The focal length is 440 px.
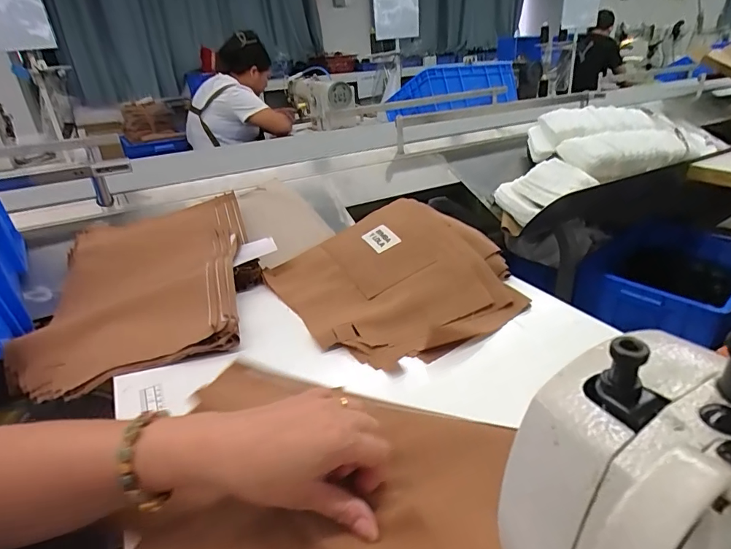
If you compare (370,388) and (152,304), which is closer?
(370,388)

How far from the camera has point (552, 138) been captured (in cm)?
114.4

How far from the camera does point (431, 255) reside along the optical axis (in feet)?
2.020

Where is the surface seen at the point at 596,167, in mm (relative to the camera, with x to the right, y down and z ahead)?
(560, -259, 1066)

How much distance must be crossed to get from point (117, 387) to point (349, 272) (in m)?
0.319

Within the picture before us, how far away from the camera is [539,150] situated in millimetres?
1164

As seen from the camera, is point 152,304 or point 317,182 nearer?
point 152,304

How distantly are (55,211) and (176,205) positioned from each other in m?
0.220

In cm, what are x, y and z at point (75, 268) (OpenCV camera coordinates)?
(-47.4, -1.0, 71.8)

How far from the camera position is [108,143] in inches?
46.35

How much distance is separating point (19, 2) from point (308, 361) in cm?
166.3

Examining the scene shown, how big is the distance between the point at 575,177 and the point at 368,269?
0.653m

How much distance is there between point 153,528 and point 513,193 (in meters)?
0.981

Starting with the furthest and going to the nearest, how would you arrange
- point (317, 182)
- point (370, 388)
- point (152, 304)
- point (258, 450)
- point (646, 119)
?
point (646, 119)
point (317, 182)
point (152, 304)
point (370, 388)
point (258, 450)

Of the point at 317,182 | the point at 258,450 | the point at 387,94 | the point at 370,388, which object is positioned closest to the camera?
the point at 258,450

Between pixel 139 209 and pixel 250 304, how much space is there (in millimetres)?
443

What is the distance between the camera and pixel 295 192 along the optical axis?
1014mm

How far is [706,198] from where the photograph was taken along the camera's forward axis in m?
1.455

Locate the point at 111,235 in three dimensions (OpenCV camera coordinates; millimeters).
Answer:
(-458, -71, 794)

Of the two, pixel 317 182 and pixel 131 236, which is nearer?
pixel 131 236

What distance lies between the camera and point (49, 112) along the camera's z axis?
55.46 inches

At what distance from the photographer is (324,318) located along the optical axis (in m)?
0.557

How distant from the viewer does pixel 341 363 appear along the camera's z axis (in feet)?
1.632
